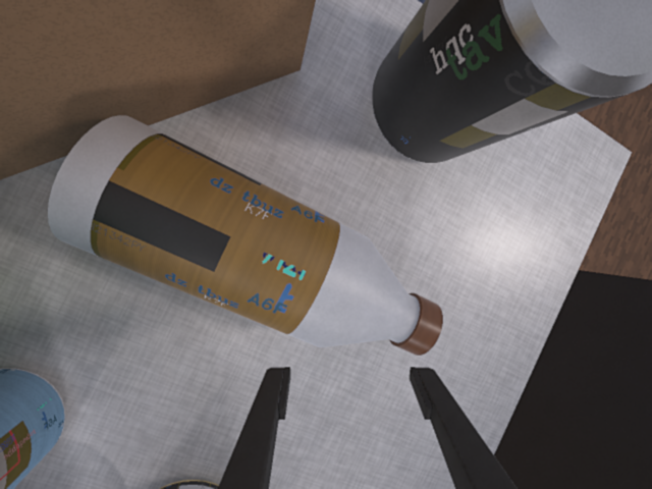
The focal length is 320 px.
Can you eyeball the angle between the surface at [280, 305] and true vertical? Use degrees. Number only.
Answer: 62
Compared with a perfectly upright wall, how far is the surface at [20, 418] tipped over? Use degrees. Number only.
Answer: 0
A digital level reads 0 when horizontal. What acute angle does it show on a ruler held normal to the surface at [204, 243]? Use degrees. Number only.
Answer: 82
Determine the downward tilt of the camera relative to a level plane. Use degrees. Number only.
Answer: 79
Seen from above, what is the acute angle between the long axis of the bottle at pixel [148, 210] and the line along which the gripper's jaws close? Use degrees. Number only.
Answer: 26
